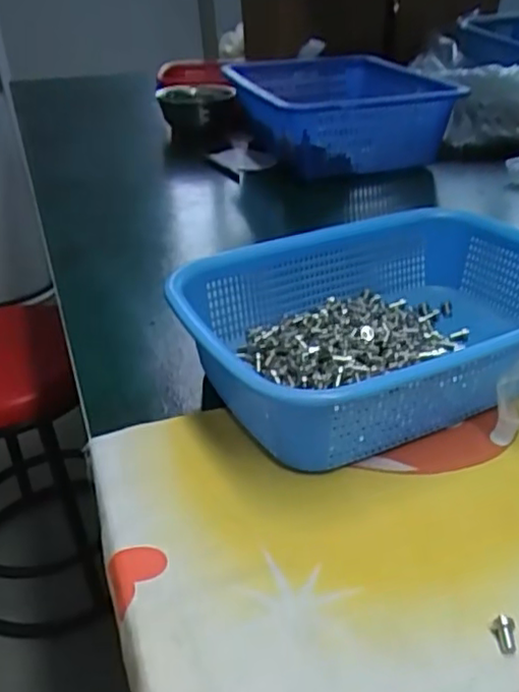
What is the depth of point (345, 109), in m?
0.910
